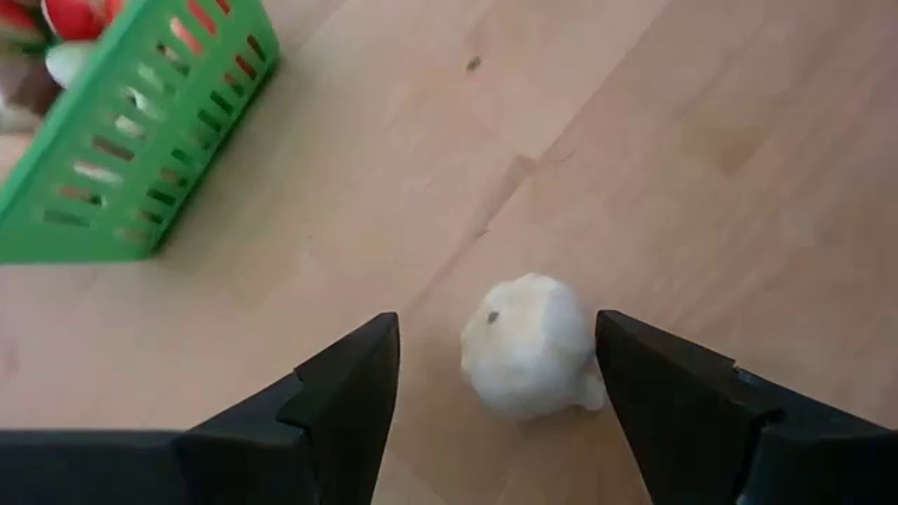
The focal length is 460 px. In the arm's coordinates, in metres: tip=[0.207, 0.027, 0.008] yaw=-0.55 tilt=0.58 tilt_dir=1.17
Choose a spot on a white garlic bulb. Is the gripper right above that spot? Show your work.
White garlic bulb: at (529, 344)
Spot straight below the gripper: (494, 336)
Error right in the picture ≈ 0.008 m
Error up in the picture ≈ -0.002 m
Picture right, in the arm's axes = (cos(yaw), sin(yaw)) = (cos(-0.55), sin(-0.55)) = (0.853, -0.523)
Picture up, in the arm's axes = (-sin(yaw), cos(yaw)) = (0.523, 0.853)
Move = error right * picture right + error up * picture up = 0.008 * (0.853, -0.523) + (-0.002) * (0.523, 0.853) = (0.006, -0.006) m
Goal = tip + move = (0.207, 0.027) + (0.006, -0.006) = (0.213, 0.021) m
Distance to move = sqrt(0.006^2 + (-0.006)^2) = 0.008 m
Lined up (within 0.02 m)? 0.008 < 0.02, so yes
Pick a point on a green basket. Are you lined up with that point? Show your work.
Green basket: at (133, 133)
Spot straight below the gripper: (494, 336)
Error right in the picture ≈ -0.095 m
Error up in the picture ≈ 0.054 m
Picture right, in the arm's axes = (cos(yaw), sin(yaw)) = (cos(-0.55), sin(-0.55)) = (0.853, -0.523)
Picture up, in the arm's axes = (-sin(yaw), cos(yaw)) = (0.523, 0.853)
Move = error right * picture right + error up * picture up = -0.095 * (0.853, -0.523) + 0.054 * (0.523, 0.853) = (-0.053, 0.096) m
Goal = tip + move = (0.207, 0.027) + (-0.053, 0.096) = (0.154, 0.123) m
Distance to move = sqrt((-0.053)^2 + 0.096^2) = 0.110 m
Lined up (within 0.02 m)? 0.110 >= 0.02, so no
